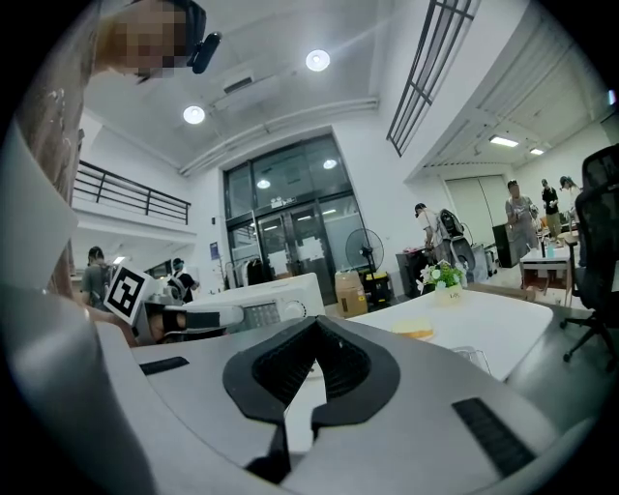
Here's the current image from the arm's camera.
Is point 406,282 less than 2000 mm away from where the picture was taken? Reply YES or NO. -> NO.
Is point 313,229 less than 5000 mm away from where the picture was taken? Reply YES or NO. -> YES.
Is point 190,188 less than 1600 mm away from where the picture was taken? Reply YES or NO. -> NO.
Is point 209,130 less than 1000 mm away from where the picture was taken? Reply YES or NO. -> NO.
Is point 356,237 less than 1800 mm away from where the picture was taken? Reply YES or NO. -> NO.
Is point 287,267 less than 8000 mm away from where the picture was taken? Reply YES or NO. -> YES.
